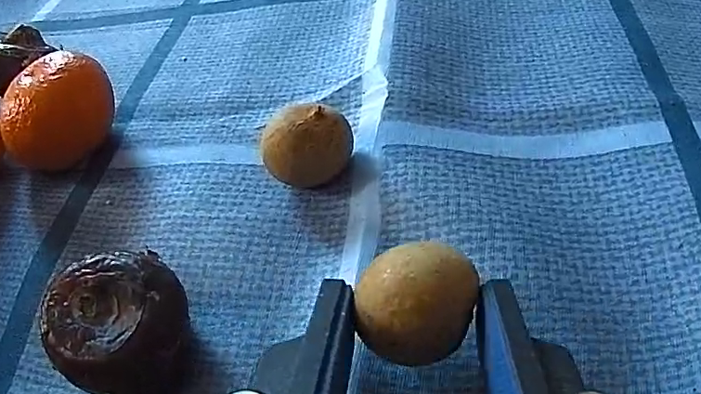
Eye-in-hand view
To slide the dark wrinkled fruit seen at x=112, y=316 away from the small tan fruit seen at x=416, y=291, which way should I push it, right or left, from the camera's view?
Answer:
left
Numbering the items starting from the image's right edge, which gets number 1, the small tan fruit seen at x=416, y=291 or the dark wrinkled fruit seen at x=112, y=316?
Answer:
the small tan fruit
